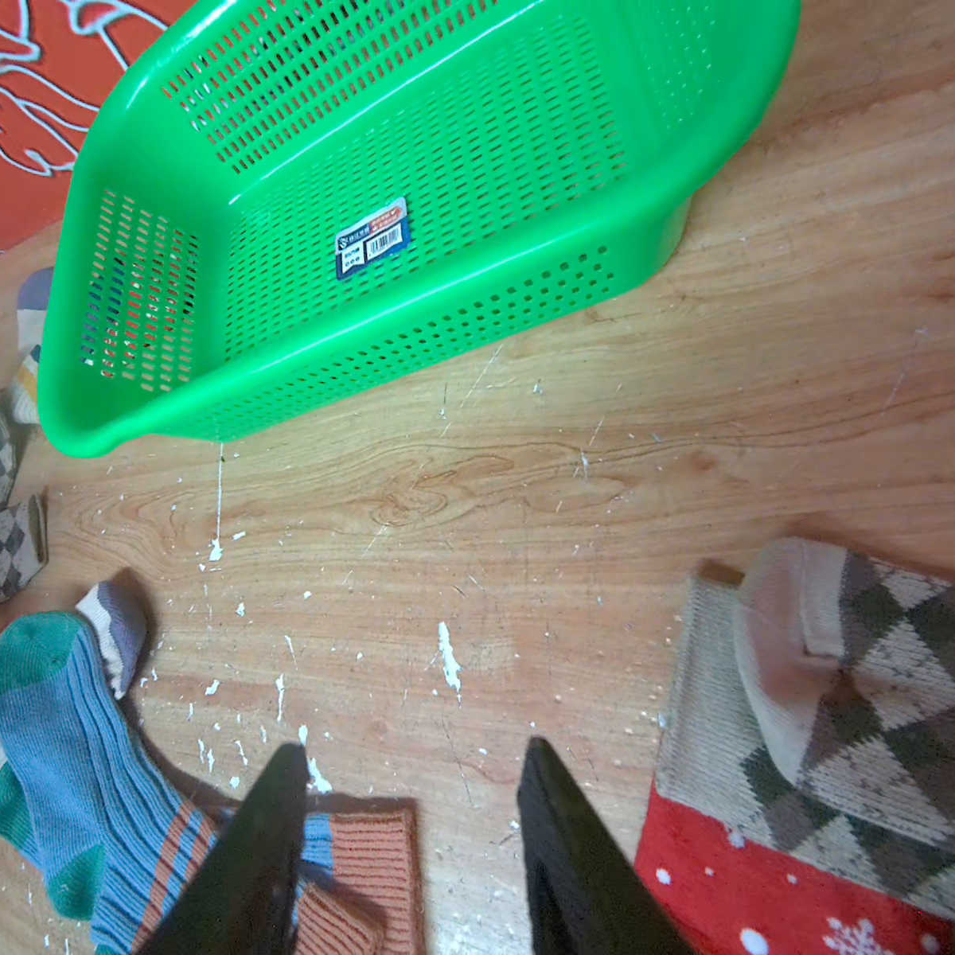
Q1. How far must I push the gripper forward so the fingertips line up with the argyle sock seen at <949, 703> in mm? Tell me briefly.
A1. 51 millimetres along the approach axis.

Q2. Relative to the gripper, how far over to the left or right is the argyle sock seen at <949, 703> in mm? Tell me briefly.
A2. About 158 millimetres right.

